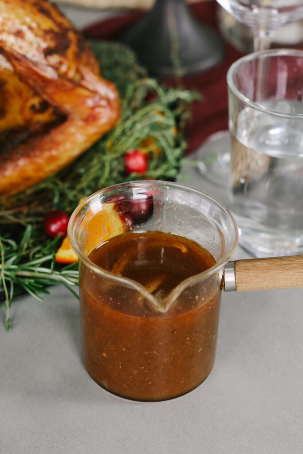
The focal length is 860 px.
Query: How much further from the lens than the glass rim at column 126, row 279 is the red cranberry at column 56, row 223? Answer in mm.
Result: approx. 143 millimetres
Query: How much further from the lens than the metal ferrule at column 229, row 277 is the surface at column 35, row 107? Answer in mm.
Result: approx. 153 millimetres
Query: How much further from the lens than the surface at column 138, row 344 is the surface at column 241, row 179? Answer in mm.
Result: approx. 133 millimetres
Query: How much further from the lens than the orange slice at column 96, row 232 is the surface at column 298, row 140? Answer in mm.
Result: approx. 75 millimetres
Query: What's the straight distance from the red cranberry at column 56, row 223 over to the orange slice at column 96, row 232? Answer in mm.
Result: approx. 96 millimetres
